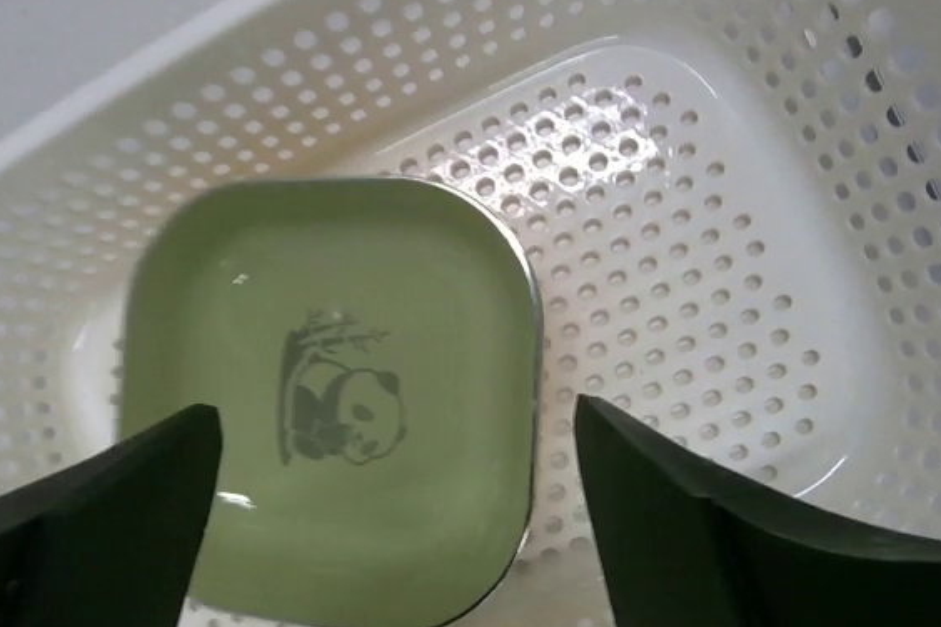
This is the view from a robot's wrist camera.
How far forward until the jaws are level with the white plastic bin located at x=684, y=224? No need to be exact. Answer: 10 centimetres
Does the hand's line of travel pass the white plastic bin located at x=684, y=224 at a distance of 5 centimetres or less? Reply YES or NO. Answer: NO
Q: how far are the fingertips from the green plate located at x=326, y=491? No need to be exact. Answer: 11 centimetres
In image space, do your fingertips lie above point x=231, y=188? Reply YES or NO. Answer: NO
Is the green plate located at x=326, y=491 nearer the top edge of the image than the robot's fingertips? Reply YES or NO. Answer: NO
